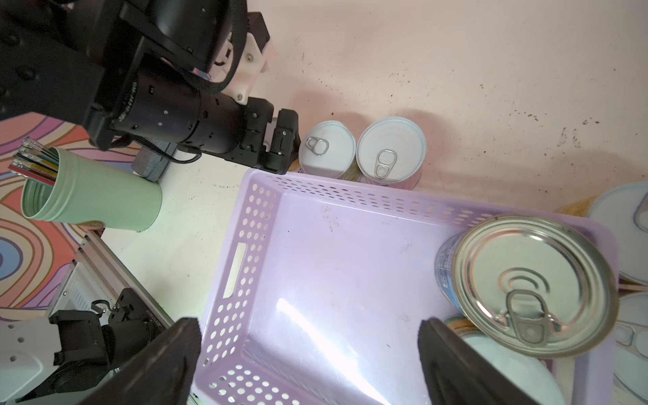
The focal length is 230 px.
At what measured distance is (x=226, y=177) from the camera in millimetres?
410

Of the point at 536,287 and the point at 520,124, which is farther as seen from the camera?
the point at 520,124

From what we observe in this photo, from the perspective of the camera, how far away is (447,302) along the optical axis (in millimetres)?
267

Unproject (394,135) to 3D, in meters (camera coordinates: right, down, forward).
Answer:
(0.080, -0.072, 0.267)

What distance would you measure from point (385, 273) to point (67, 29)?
33.0 centimetres

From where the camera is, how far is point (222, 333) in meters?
0.28

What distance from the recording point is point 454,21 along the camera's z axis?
34.0 cm

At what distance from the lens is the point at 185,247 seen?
0.41 meters

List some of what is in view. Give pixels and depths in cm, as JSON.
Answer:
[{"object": "bigger blue-label can", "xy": [534, 284], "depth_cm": 16.3}, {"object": "lilac basket", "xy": [315, 246], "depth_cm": 32.9}]

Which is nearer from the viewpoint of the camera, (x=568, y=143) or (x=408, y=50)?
(x=568, y=143)

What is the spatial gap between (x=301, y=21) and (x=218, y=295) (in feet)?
1.54

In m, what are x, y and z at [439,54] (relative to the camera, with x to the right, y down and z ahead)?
(0.164, -0.199, 0.336)

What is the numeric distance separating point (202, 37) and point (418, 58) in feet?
1.01

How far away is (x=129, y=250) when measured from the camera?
451 millimetres

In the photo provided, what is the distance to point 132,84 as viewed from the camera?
0.462 ft

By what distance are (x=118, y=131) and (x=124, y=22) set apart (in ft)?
0.22

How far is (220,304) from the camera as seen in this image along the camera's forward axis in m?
0.28

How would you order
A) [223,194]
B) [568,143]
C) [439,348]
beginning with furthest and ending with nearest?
[223,194]
[568,143]
[439,348]
